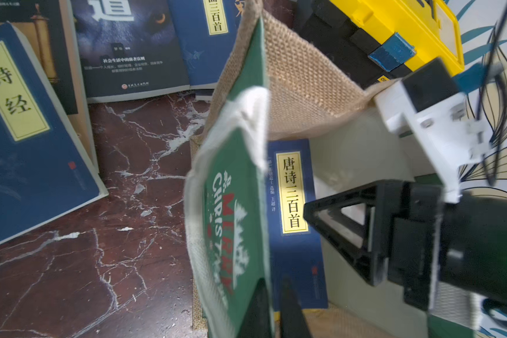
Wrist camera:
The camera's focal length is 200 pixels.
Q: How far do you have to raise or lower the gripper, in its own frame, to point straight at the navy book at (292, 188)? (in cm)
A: The gripper should go 3.5 cm down.
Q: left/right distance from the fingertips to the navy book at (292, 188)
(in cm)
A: 2.4 cm right, roughly.
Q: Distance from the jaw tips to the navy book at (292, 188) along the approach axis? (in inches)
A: 5.7 in along the approach axis.
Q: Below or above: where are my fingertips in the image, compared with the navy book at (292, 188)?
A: The fingertips appear below the navy book at (292, 188) in the image.
